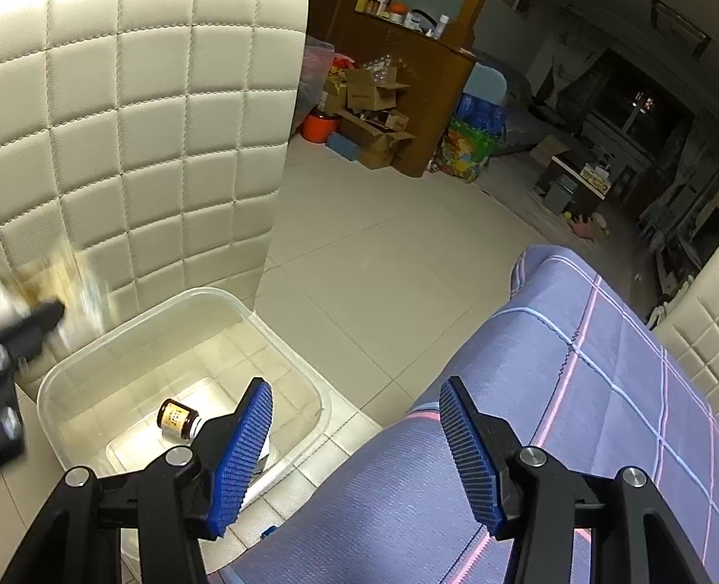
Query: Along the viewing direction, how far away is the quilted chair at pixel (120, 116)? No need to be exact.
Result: 0.23 m
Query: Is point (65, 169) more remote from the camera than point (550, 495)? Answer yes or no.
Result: yes
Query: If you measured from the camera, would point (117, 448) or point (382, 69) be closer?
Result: point (117, 448)
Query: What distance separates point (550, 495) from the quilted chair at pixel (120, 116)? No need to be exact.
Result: 0.35 m
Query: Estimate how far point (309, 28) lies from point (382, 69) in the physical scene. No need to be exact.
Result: 0.74 m
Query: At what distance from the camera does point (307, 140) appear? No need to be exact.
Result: 2.11 m
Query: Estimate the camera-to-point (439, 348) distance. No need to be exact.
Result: 1.32 m
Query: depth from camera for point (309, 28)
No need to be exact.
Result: 2.01 m
